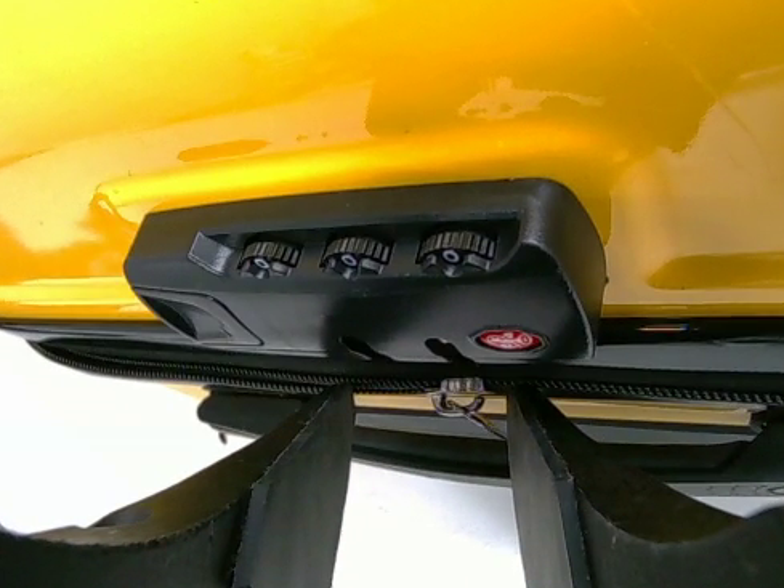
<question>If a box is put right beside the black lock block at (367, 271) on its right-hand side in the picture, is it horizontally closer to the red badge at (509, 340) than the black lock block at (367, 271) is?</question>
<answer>Yes.</answer>
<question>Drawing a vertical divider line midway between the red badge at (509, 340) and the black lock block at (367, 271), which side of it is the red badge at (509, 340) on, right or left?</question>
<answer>Right.</answer>
